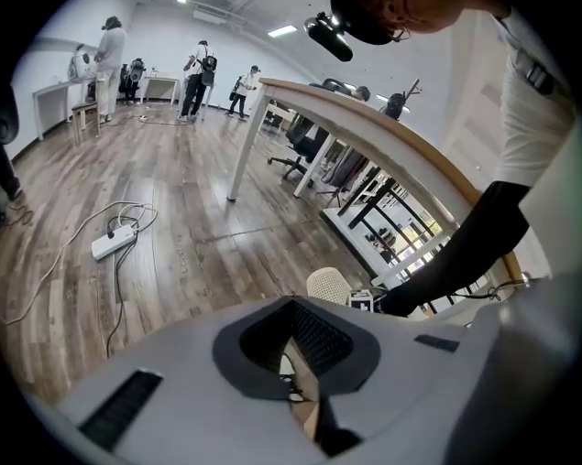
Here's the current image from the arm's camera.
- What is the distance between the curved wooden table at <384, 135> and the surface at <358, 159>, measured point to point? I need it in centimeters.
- 127.7 centimeters.
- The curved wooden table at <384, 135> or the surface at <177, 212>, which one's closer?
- The curved wooden table at <384, 135>.
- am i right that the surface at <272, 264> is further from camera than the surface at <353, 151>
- No.
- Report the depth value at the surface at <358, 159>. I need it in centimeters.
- 129.2 centimeters.
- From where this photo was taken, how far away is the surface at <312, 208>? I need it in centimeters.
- 143.6 centimeters.
